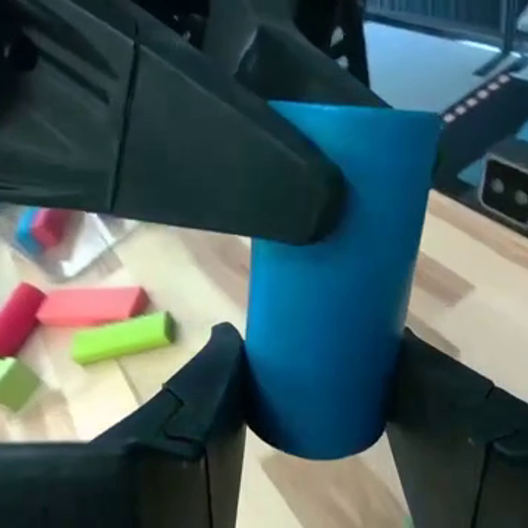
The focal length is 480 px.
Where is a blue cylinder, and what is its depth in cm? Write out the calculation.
Position in the image: (330, 286)
Edge pixels: (309, 458), (356, 108)
Apparent span = sqrt((356 - 309)**2 + (458 - 108)**2) = 353 px
Actual span ~ 6.1 cm
Distance from the camera = focal length * actual span / apparent span = 480 * 6.1 / 353 = 8.3 cm
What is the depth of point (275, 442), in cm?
8.8
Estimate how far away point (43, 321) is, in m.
0.40
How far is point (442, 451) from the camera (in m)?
0.07
